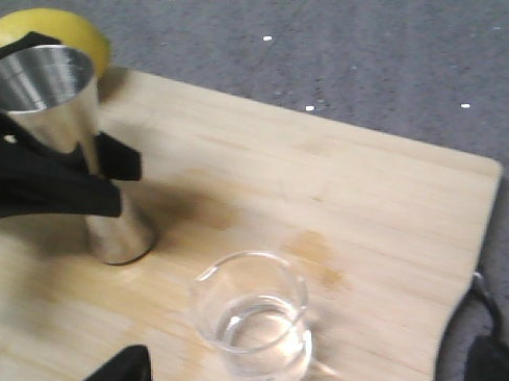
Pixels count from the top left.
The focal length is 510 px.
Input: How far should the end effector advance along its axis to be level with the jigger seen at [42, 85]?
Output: roughly 0.150 metres
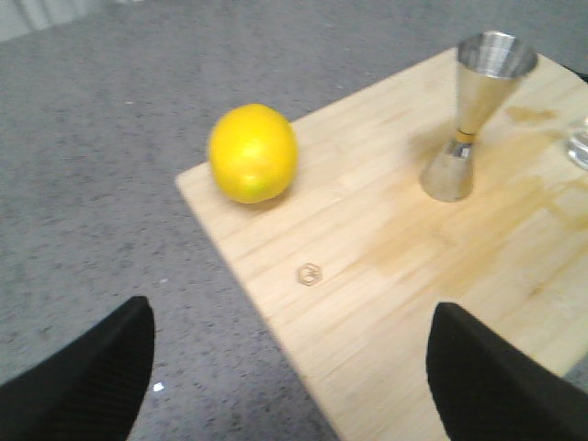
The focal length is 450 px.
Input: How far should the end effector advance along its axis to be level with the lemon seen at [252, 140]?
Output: roughly 0.200 metres
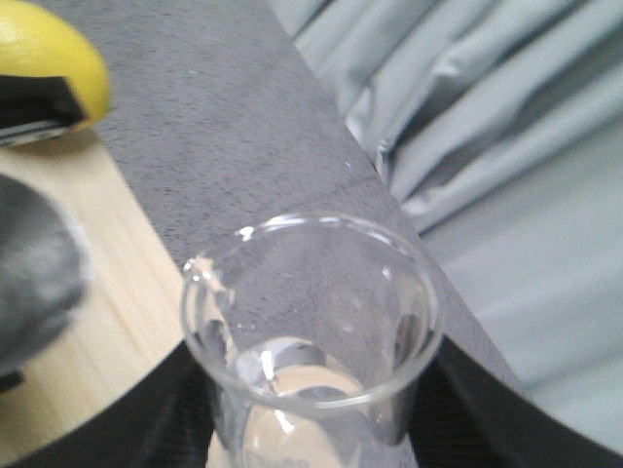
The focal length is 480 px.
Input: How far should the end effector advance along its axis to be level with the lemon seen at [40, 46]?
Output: roughly 0.152 metres
